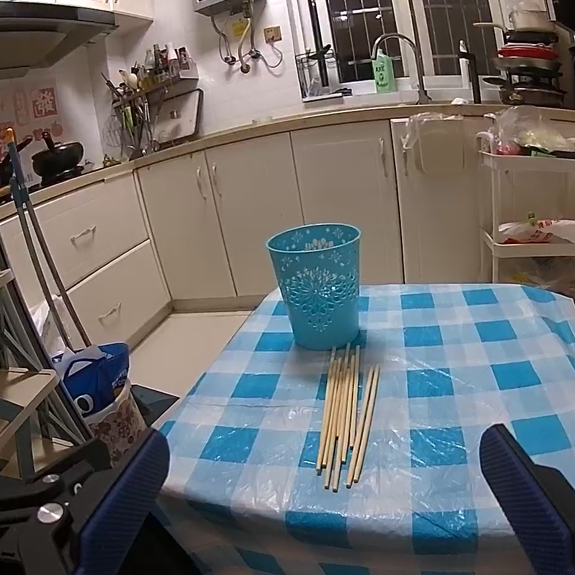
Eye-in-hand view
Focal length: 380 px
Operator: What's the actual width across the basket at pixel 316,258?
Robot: 111 millimeters, roughly.
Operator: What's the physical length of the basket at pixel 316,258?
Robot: It measures roughly 196 millimeters.
